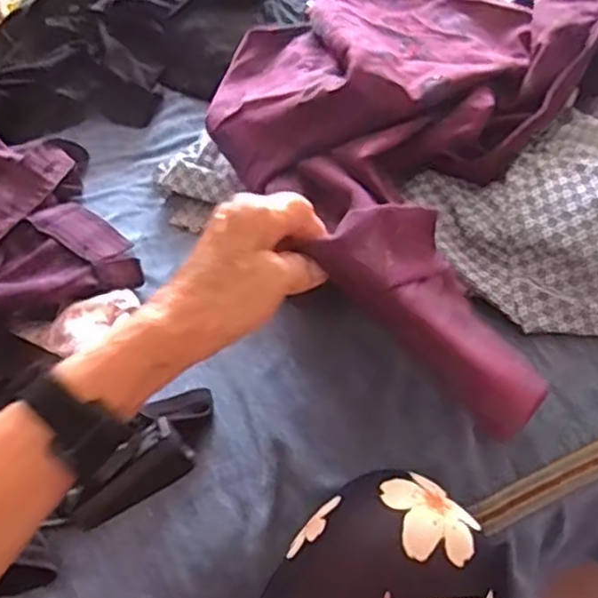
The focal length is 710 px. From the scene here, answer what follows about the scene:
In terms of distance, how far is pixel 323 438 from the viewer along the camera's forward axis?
0.484 meters

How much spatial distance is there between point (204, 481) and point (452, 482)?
0.561 feet

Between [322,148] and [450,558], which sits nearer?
[450,558]

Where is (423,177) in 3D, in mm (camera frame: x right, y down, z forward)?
(105, -102, 602)

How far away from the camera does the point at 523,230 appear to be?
544 millimetres

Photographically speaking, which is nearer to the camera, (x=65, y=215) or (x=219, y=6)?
(x=65, y=215)

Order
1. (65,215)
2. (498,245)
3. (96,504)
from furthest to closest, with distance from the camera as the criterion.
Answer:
(65,215), (498,245), (96,504)

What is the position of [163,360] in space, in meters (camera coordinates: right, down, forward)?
(-0.069, 0.031, 0.362)

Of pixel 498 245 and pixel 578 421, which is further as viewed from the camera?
pixel 498 245

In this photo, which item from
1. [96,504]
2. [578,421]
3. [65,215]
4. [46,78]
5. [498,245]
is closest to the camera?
[96,504]

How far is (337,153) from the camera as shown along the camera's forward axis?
547 millimetres

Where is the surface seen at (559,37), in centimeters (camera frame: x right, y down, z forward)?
(22.5, -22.5, 62.2)

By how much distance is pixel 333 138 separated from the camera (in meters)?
0.554

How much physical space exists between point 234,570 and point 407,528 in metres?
0.154

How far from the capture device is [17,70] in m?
0.800

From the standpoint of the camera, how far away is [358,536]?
356 millimetres

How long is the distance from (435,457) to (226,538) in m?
0.151

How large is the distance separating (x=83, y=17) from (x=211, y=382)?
0.523 metres

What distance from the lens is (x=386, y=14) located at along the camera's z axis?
67.4 cm

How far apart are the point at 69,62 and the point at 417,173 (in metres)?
0.448

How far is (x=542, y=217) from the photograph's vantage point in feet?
1.769

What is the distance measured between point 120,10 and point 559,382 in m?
0.630

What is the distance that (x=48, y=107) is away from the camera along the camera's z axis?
2.619 feet
